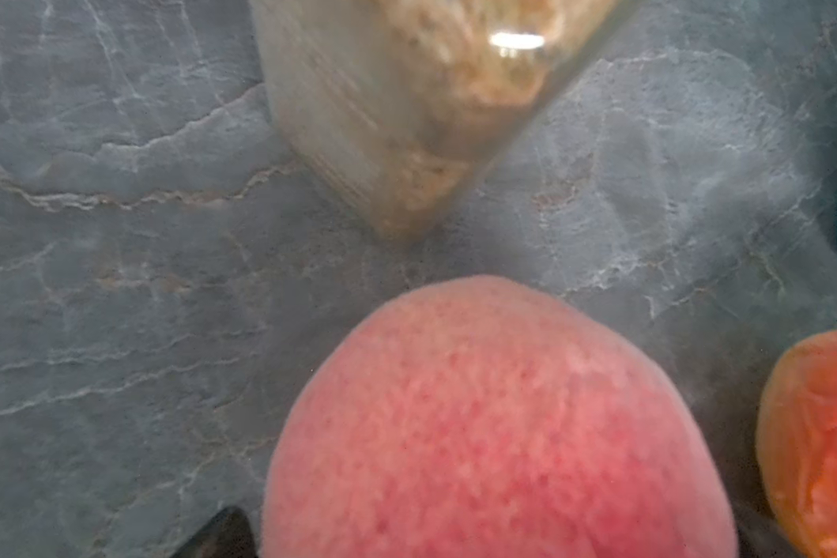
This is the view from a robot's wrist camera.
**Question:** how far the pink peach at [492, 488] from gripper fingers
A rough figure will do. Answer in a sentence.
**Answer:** The Euclidean distance from the gripper fingertips to the pink peach at [492, 488] is 38 mm.

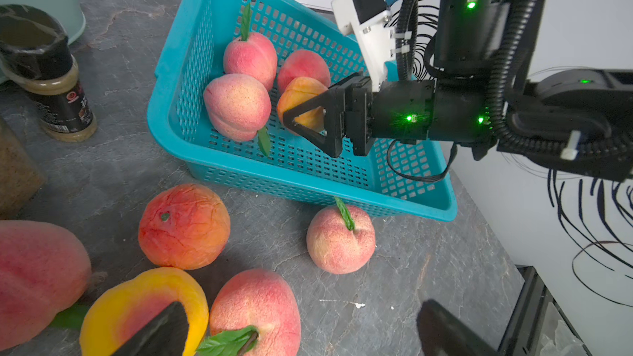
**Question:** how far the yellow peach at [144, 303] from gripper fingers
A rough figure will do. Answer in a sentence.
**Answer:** The Euclidean distance from the gripper fingertips to the yellow peach at [144, 303] is 126 mm.

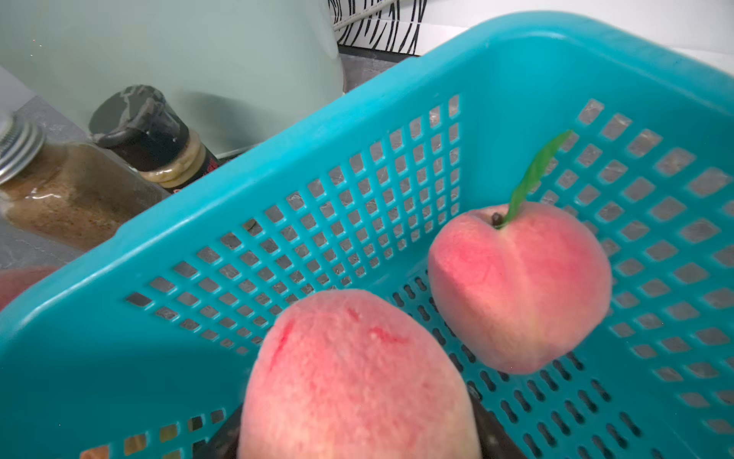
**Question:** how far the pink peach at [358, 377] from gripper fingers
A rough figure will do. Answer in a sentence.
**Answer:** The Euclidean distance from the gripper fingertips to the pink peach at [358, 377] is 36 mm.

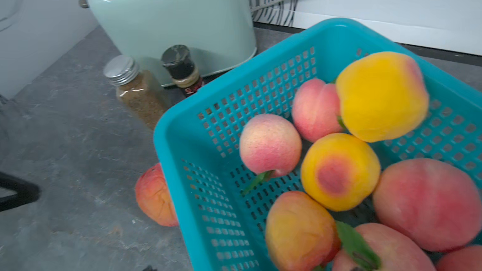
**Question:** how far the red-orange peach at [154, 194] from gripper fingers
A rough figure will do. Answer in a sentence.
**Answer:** The Euclidean distance from the gripper fingertips to the red-orange peach at [154, 194] is 173 mm.

